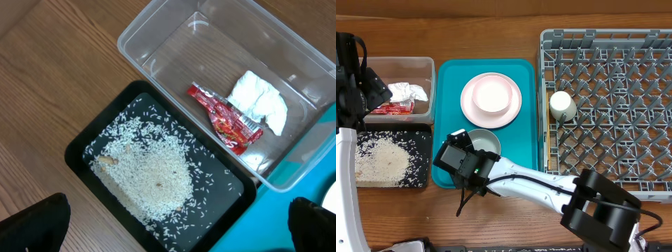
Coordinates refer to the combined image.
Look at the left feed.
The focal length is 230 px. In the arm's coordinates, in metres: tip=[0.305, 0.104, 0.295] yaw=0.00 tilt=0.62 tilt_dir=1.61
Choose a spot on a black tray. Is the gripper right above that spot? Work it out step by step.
Black tray: at (81, 149)
Spot straight below the gripper: (184, 175)
Error right in the picture: about -0.184 m
Error up in the picture: about 0.043 m
Picture right, in the arm's axes = (cos(yaw), sin(yaw)) = (cos(0.00), sin(0.00)) = (1.000, 0.000)
Picture up, in the arm's axes = (-sin(yaw), cos(yaw)) = (0.000, 1.000)
Move = error right * picture right + error up * picture up = -0.184 * (1.000, 0.000) + 0.043 * (0.000, 1.000) = (-0.184, 0.043) m
Target = tip + move = (0.305, 0.104) + (-0.184, 0.043) = (0.121, 0.147) m
Length of the move = sqrt((-0.184)^2 + 0.043^2) = 0.189 m
Lined up (within 0.02 m)? 0.189 >= 0.02, so no
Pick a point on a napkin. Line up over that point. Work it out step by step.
Napkin: at (259, 102)
Spot straight below the gripper: (184, 175)
Error right in the picture: about 0.119 m
Error up in the picture: about 0.117 m
Picture right, in the arm's axes = (cos(yaw), sin(yaw)) = (cos(0.00), sin(0.00)) = (1.000, 0.000)
Picture up, in the arm's axes = (-sin(yaw), cos(yaw)) = (0.000, 1.000)
Move = error right * picture right + error up * picture up = 0.119 * (1.000, 0.000) + 0.117 * (0.000, 1.000) = (0.119, 0.117) m
Target = tip + move = (0.305, 0.104) + (0.119, 0.117) = (0.424, 0.221) m
Length of the move = sqrt(0.119^2 + 0.117^2) = 0.167 m
Lined up to begin with (within 0.02 m)? 0.167 >= 0.02, so no
